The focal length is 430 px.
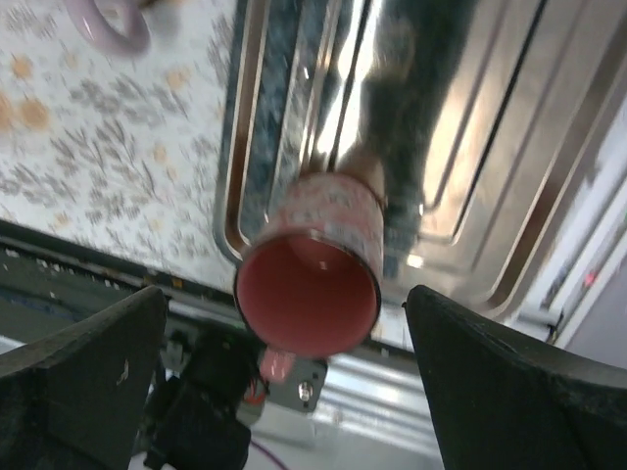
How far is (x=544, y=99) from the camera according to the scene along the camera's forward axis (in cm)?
29.4

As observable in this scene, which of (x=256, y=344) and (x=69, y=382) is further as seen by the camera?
(x=256, y=344)

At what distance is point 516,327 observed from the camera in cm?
38.0

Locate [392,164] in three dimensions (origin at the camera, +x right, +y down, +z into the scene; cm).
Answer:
(5.9, -5.3, 32.6)

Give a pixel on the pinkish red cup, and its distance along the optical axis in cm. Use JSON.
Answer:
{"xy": [329, 235], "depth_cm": 22.5}

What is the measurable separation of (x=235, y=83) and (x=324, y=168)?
93mm

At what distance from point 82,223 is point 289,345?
25.7 centimetres

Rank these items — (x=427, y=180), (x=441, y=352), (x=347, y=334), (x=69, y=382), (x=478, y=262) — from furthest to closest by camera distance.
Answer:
(x=478, y=262) > (x=427, y=180) > (x=347, y=334) > (x=441, y=352) > (x=69, y=382)

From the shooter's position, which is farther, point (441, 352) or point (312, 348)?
point (312, 348)

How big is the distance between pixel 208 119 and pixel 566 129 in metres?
0.260

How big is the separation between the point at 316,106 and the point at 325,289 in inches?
5.37

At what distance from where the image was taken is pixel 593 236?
0.338 metres

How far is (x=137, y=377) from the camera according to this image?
11.7 cm

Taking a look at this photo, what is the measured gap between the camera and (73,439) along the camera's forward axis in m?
0.082

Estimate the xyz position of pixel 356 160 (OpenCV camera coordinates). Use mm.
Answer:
(32, -57, 328)

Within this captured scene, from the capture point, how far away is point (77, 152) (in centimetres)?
36.1

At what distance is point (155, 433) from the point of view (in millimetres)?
275

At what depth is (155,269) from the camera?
40.4 centimetres
